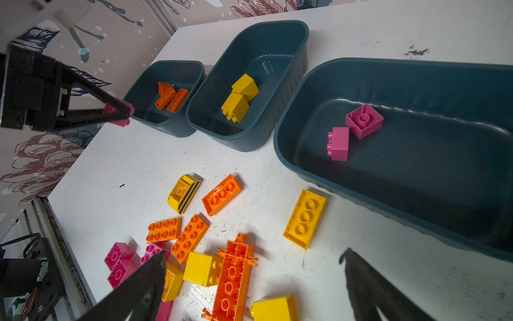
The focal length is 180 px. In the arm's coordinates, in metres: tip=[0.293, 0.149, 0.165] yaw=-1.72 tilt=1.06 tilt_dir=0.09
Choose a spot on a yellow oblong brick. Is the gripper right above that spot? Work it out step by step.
Yellow oblong brick: pixel (304, 220)
Spot straight below the gripper: (303, 267)
Gap right in the image ≈ 0.011 m
Gap up in the image ≈ 0.048 m
Image right, in the arm's axes = (cos(yaw), sin(yaw)) = (cos(-1.72), sin(-1.72)) = (-0.149, -0.989)
Image up, in the arm's axes = (-sin(yaw), cos(yaw)) = (0.989, -0.149)
Move = gap right * image right + gap up * image up = 0.011 * (-0.149, -0.989) + 0.048 * (0.989, -0.149) = (0.046, -0.018) m
New position = tip + move = (0.293, 0.149) + (0.046, -0.018) = (0.339, 0.131) m
Length of the move = sqrt(0.046^2 + (-0.018)^2) = 0.049 m
Lined up (within 0.02 m)? 0.049 >= 0.02, so no
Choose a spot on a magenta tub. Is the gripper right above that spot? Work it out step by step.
Magenta tub: pixel (444, 166)
Spot straight below the gripper: (303, 267)
Gap right in the image ≈ 0.171 m
Gap up in the image ≈ 0.088 m
Image right, in the arm's axes = (cos(yaw), sin(yaw)) = (cos(-1.72), sin(-1.72)) = (-0.149, -0.989)
Image up, in the arm's axes = (-sin(yaw), cos(yaw)) = (0.989, -0.149)
Move = gap right * image right + gap up * image up = 0.171 * (-0.149, -0.989) + 0.088 * (0.989, -0.149) = (0.062, -0.182) m
New position = tip + move = (0.293, 0.149) + (0.062, -0.182) = (0.355, -0.033) m
Length of the move = sqrt(0.062^2 + (-0.182)^2) = 0.192 m
Lined up (within 0.02 m)? 0.192 >= 0.02, so no
